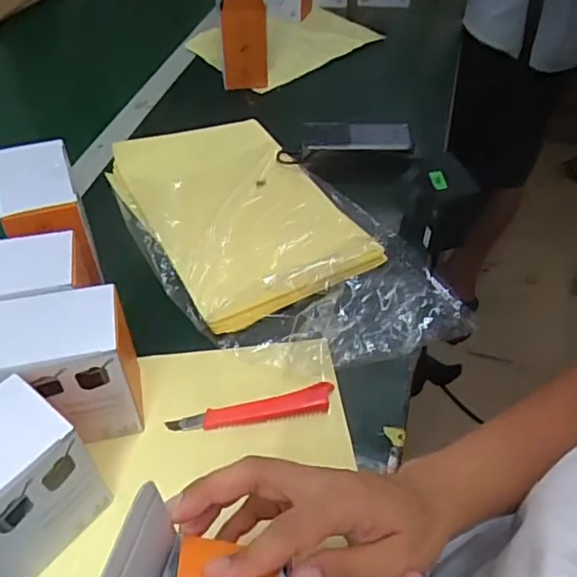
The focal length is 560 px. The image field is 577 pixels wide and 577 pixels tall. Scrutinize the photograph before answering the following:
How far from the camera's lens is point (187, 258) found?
0.566 m

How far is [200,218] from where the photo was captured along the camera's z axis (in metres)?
0.606

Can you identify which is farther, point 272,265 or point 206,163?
point 206,163

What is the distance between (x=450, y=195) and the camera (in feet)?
1.821

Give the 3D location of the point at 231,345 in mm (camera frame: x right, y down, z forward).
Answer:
(-52, 52, 512)

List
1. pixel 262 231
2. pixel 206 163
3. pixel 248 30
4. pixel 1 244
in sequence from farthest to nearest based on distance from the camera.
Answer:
pixel 248 30
pixel 206 163
pixel 262 231
pixel 1 244

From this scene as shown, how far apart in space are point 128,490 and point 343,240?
320 millimetres

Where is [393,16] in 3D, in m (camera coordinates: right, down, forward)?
(0.188, -0.488, 1.009)

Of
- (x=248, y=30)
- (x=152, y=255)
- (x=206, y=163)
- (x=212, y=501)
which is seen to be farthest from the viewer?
(x=248, y=30)

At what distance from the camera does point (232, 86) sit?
2.796 feet

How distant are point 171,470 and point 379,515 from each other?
0.677 feet

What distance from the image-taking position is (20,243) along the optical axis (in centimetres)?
43.8

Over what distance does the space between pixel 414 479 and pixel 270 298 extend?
0.231m

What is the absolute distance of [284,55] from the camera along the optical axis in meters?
0.856

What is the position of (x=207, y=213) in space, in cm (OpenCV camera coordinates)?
(-8.8, -8.2, 61.4)

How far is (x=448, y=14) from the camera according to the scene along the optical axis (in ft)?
3.372

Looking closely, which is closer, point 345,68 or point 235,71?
point 235,71

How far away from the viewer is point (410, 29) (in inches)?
39.41

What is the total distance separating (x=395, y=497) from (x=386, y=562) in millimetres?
36

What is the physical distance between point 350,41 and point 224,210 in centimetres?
48.6

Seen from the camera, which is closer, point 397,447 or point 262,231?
point 397,447

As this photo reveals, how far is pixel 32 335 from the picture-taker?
0.412 m

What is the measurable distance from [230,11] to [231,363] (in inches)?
18.92
